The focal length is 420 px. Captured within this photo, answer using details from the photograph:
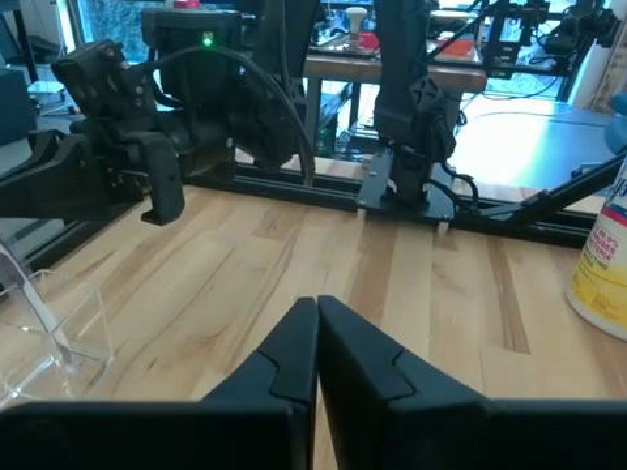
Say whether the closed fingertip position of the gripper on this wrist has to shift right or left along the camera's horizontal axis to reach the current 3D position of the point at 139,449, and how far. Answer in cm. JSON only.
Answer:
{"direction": "left", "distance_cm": 1.6}

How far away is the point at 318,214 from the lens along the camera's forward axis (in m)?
0.58

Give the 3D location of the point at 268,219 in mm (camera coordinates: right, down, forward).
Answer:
(-60, -20, 557)

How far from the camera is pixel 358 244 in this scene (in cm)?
51.9

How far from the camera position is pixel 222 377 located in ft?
1.09

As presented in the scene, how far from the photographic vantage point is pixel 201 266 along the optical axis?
0.46 m

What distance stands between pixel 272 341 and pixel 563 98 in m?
4.59

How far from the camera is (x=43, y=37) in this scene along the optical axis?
12.588 ft

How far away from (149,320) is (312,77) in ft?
5.04

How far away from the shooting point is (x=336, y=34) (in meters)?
2.12

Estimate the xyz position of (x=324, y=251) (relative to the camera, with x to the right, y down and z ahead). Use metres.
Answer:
(0.012, 0.019, 0.500)

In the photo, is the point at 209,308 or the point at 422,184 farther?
the point at 422,184

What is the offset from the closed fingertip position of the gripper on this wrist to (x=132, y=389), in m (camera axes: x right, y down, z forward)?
(-0.141, 0.100, 0.205)

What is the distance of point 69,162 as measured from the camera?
0.26m

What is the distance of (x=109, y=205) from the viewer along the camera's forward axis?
277 mm

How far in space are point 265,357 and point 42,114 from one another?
13.852 feet

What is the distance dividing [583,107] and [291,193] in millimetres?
4125

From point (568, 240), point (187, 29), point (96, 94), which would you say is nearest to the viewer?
point (96, 94)

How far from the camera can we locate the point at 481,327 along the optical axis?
0.41m

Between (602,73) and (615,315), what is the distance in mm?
4138

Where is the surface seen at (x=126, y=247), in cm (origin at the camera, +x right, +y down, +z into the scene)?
(-22.0, 1.5, 48.0)

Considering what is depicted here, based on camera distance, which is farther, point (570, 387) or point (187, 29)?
point (570, 387)

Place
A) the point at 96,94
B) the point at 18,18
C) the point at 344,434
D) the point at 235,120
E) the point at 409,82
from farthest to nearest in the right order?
the point at 18,18 > the point at 409,82 > the point at 235,120 > the point at 96,94 > the point at 344,434

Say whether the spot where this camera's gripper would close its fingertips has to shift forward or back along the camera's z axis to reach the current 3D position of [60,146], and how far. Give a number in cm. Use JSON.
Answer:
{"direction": "forward", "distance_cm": 15.1}

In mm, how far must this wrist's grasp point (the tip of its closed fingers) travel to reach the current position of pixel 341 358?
31

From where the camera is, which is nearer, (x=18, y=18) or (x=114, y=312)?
(x=114, y=312)

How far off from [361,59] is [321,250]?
141.7 cm
